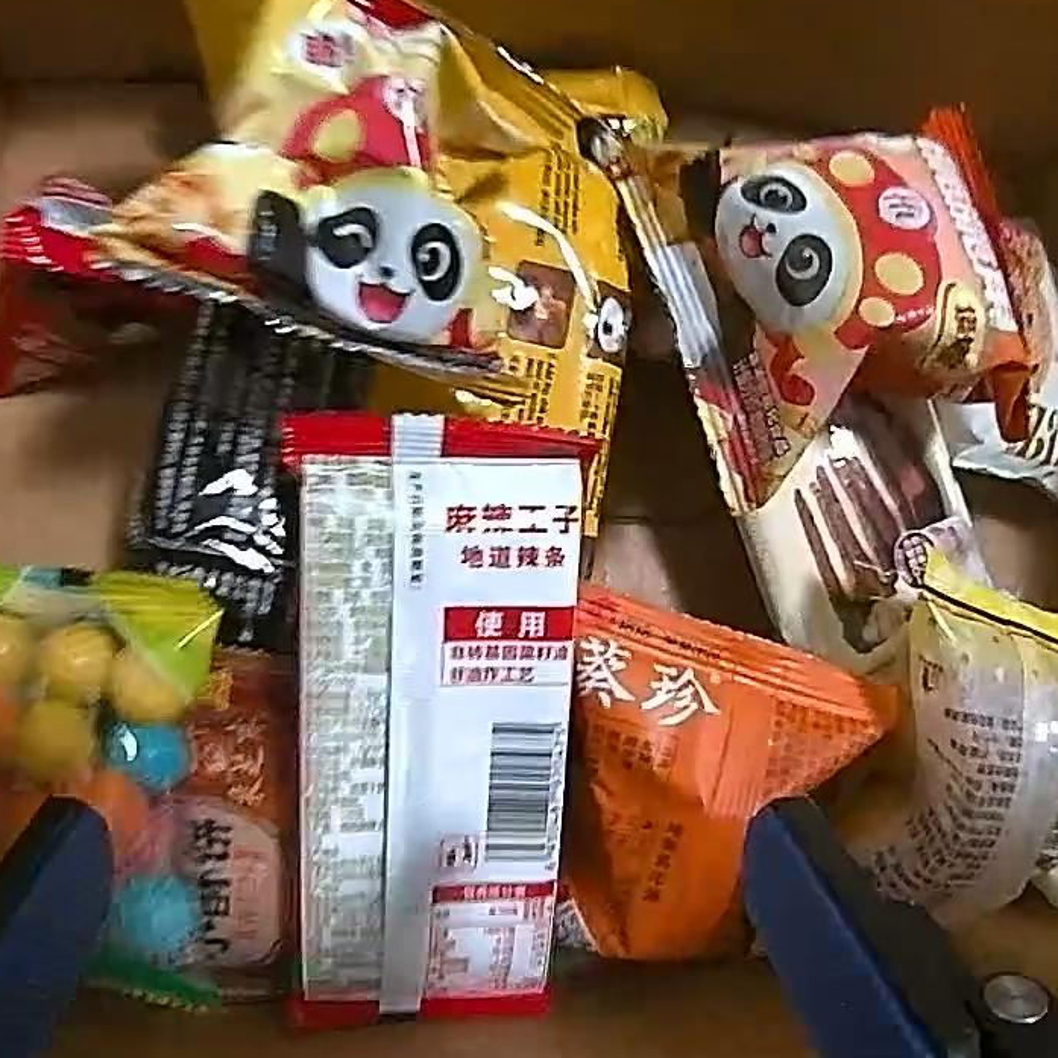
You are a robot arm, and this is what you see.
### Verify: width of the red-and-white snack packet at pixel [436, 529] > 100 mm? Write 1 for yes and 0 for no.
0

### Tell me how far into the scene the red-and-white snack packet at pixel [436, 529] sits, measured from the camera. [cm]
17.9 cm

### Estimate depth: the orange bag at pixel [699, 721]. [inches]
7.3 in

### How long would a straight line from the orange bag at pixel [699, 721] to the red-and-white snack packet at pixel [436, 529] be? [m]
0.067 m

